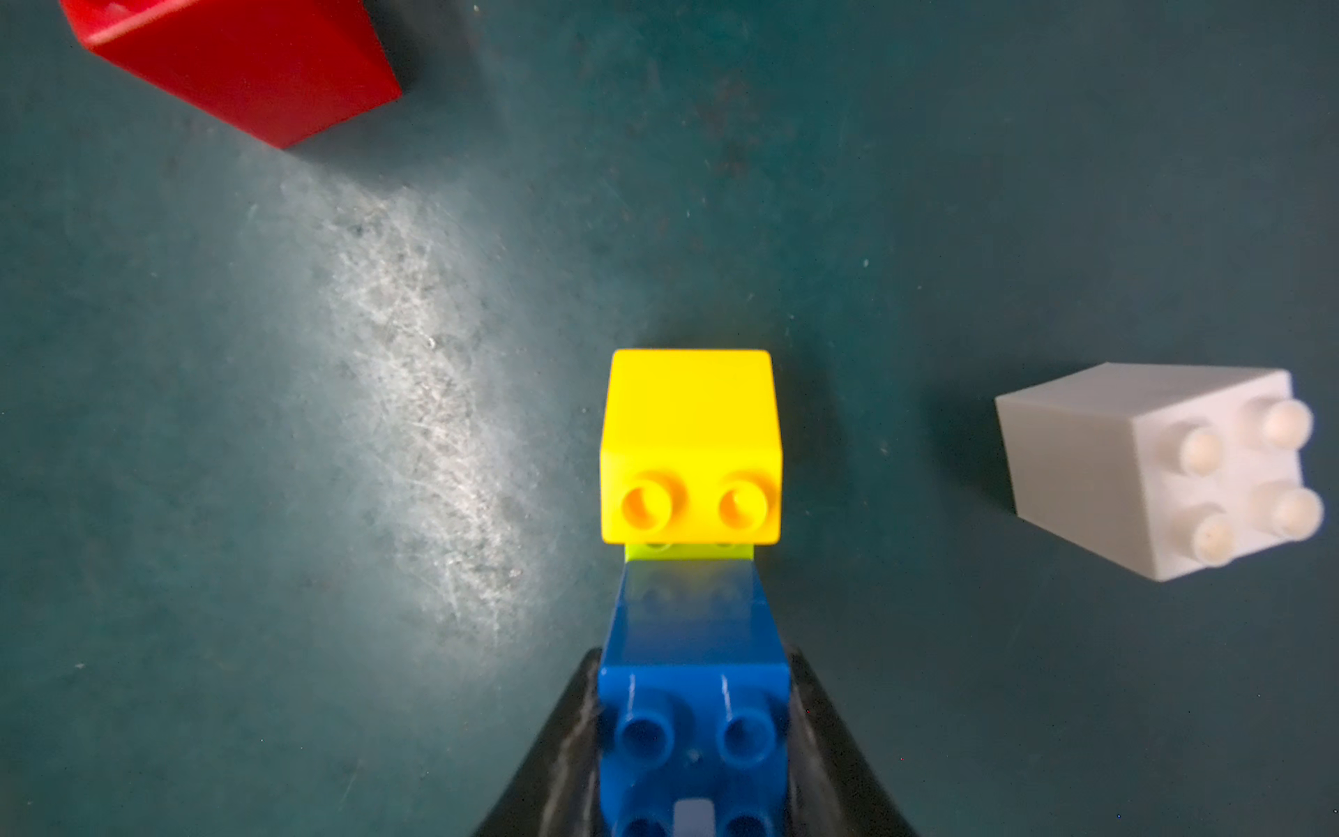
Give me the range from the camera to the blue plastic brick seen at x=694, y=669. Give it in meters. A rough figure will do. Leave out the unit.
0.08
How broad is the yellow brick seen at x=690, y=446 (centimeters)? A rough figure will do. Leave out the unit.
4
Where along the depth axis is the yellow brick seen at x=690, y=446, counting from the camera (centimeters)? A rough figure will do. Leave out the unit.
9
